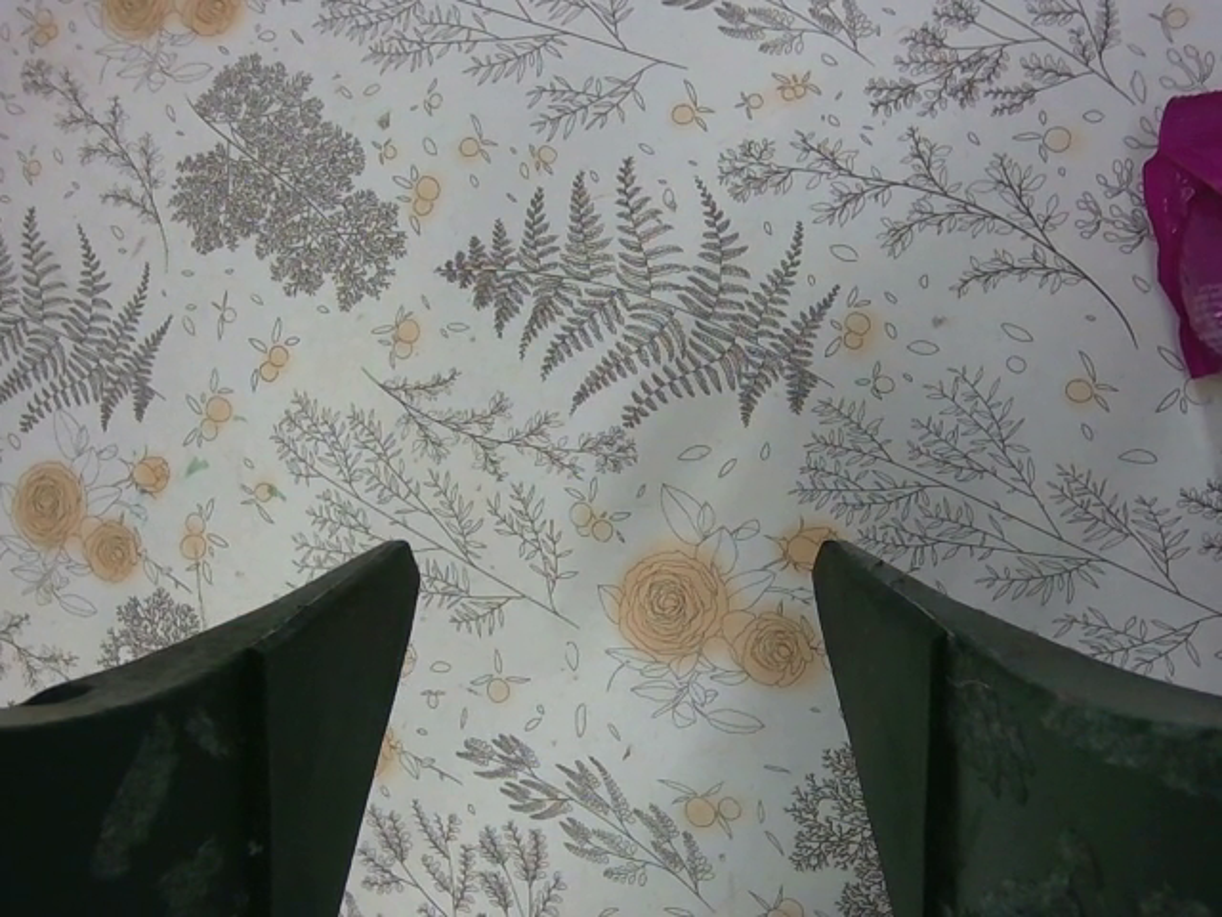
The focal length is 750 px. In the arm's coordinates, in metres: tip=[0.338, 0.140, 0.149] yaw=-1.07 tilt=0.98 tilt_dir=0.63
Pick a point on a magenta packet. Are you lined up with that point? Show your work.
Magenta packet: at (1180, 172)
Spot straight below the gripper: (686, 553)
Offset right in the picture ~ 0.158 m
Offset up in the picture ~ 0.114 m
Picture right, in the arm's axes = (cos(yaw), sin(yaw)) = (cos(-1.07), sin(-1.07)) = (0.480, -0.877)
Picture up, in the arm's axes = (-sin(yaw), cos(yaw)) = (0.877, 0.480)
Move = offset right * picture right + offset up * picture up = 0.158 * (0.480, -0.877) + 0.114 * (0.877, 0.480) = (0.176, -0.084) m
Goal = tip + move = (0.338, 0.140) + (0.176, -0.084) = (0.514, 0.056) m
Distance to move = sqrt(0.176**2 + (-0.084)**2) = 0.195 m
Lined up (within 0.02 m)? 0.195 >= 0.02, so no
